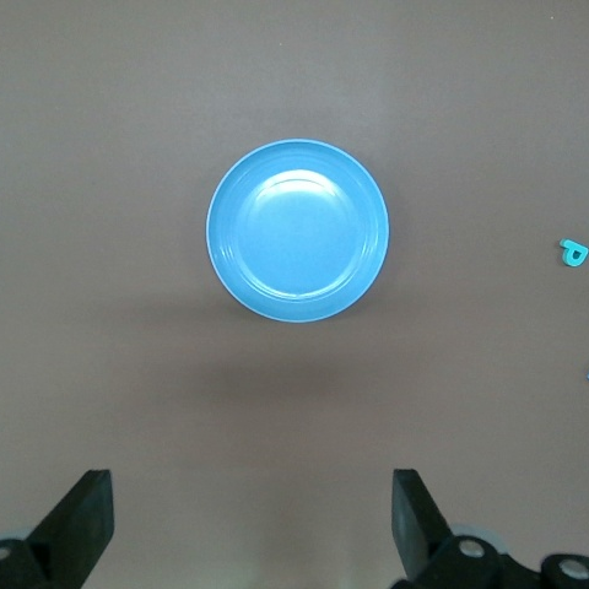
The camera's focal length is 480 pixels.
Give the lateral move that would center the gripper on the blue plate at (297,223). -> Right: 2.5 centimetres.
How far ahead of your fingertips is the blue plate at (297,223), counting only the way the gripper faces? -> 37.7 centimetres.
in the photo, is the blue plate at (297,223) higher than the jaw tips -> Yes.
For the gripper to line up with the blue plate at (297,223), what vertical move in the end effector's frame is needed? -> Up: 11.4 centimetres.
